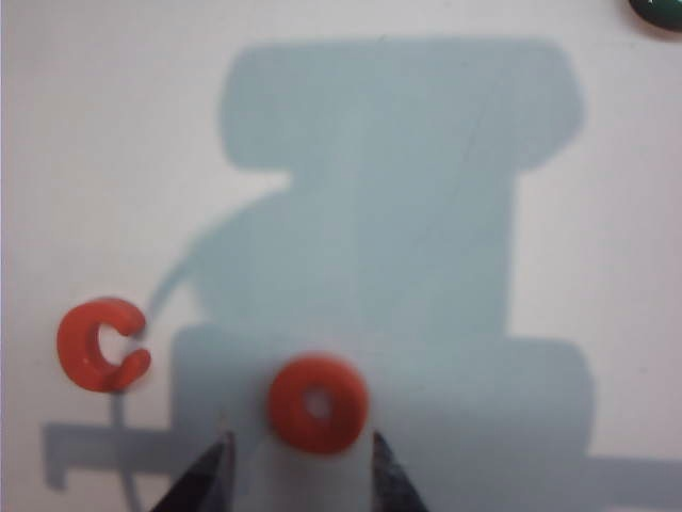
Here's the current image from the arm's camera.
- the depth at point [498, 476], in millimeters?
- Roughly 122 mm.
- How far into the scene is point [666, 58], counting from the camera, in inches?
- Roughly 4.2 in.
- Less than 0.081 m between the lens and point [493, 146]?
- No.
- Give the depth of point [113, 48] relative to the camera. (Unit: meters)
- Somewhere near 0.119 m.
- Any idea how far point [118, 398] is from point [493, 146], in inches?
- It's about 4.5 in.
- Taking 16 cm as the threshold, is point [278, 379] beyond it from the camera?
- No.
